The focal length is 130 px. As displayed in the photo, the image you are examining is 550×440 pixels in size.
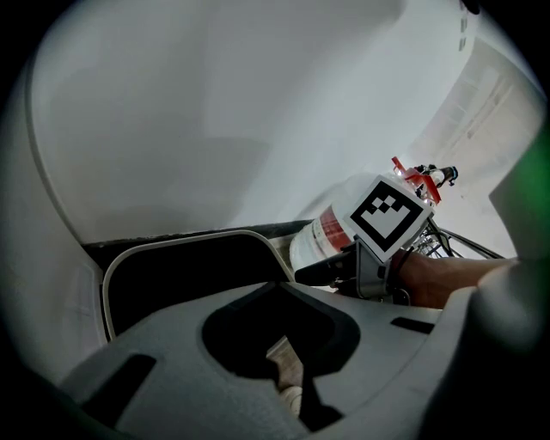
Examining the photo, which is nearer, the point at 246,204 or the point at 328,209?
the point at 246,204

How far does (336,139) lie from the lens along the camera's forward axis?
0.250m

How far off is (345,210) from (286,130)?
0.933 feet

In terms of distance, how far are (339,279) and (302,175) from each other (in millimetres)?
244

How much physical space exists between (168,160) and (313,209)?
0.487 metres

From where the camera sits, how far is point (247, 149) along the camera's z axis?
181mm

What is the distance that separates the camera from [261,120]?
6.07 inches

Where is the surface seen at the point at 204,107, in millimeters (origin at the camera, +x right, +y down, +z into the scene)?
(-77, -125, 107)

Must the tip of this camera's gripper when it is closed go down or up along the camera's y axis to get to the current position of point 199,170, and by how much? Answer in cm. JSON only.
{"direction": "up", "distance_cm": 12.5}

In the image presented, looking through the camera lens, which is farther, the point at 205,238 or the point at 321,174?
the point at 321,174

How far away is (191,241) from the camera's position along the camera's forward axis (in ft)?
0.577

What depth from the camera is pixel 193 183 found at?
179 mm

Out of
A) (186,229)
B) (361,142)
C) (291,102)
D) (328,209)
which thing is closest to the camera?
(291,102)

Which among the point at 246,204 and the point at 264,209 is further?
the point at 264,209

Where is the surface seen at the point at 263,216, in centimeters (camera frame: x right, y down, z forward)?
(-2.9, -0.9, 36.9)

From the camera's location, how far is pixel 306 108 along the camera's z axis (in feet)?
0.535

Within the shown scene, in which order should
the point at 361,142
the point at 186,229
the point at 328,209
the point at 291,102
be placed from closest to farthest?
the point at 291,102, the point at 186,229, the point at 361,142, the point at 328,209

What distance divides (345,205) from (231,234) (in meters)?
0.334

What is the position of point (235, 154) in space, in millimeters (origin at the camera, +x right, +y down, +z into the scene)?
(-58, -98, 178)

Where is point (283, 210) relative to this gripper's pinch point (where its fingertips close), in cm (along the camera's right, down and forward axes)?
(2.2, -8.2, 28.9)

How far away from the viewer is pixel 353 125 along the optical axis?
9.07 inches

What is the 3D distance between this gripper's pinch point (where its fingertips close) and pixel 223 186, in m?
0.181

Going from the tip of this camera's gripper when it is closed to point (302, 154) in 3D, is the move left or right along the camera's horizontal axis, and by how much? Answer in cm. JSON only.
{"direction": "right", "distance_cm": 5.0}

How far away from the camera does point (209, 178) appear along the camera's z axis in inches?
7.40

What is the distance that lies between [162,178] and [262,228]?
0.310 metres

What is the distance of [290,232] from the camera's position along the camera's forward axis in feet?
1.907

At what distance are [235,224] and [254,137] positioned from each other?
0.220 metres
